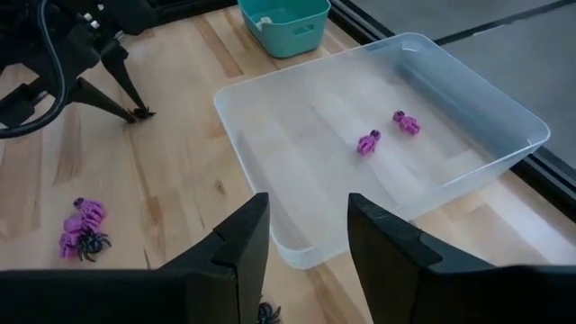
Prompt: Side of the black spider near [93, 239] with respect to the end effector: left or right?
Response: Pretty sure it's left.

Prompt: How far forward of the tool tip is the black spider near [93, 239], along the tool axis? Round it.
Response: Looks like 12 centimetres.

Prompt: Give the up/down error between the gripper's forward axis and the black spider near [93, 239], measured in the wrist camera view. Round it.
Response: Nudge it 10 centimetres down.

